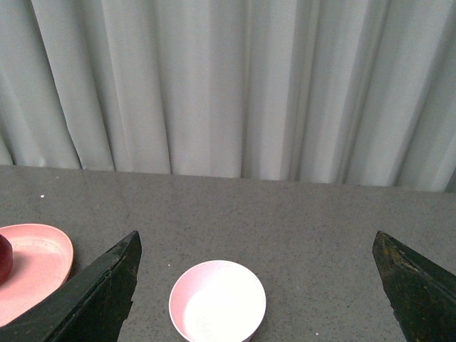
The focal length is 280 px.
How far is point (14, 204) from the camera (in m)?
0.598
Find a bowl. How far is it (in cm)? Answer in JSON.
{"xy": [217, 301], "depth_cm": 40.8}
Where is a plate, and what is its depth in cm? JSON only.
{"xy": [39, 263], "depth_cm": 45.6}
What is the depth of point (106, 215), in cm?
56.8
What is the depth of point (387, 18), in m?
0.543
